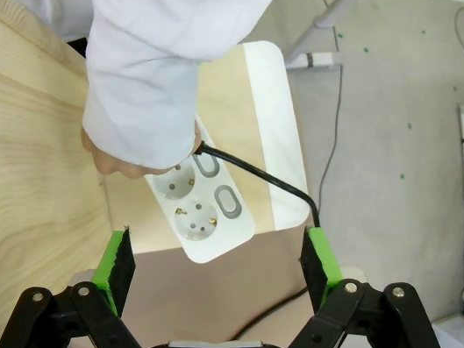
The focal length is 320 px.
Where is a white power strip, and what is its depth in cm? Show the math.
Location: (197, 195)
Endpoints: (169, 223), (236, 187)
Size in the image = √((236 − 169)² + (223 − 187)²) = 76 px
Physical size ≈ 6.9 cm
Distance from the camera = focal length × physical size ÷ size in the image = 320 × 6.9 ÷ 76 = 29.1 cm
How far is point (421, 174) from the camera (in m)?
1.342
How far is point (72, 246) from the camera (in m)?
0.211
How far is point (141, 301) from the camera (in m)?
0.363
